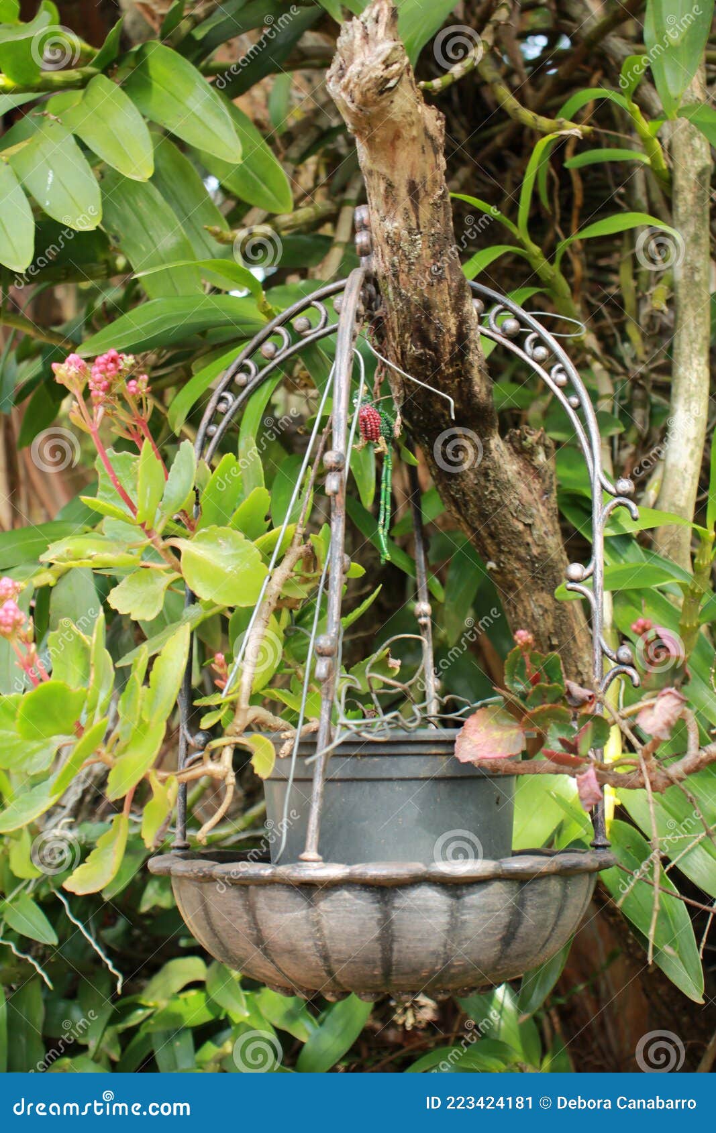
[request] distance from camera to the thin wire at pixel (278, 542) in centimetres?
[reply] 103.6 centimetres, roughly.
[request] Set the gripper width for the hanging planter at pixel (382, 739): how wide is it in centimetres?
[reply] The hanging planter at pixel (382, 739): about 25.6 centimetres.
[request] Whats the length of the curved metal support rod at pixel (337, 544)
(in centimetres)
[reply] My estimate is 35.2 centimetres.
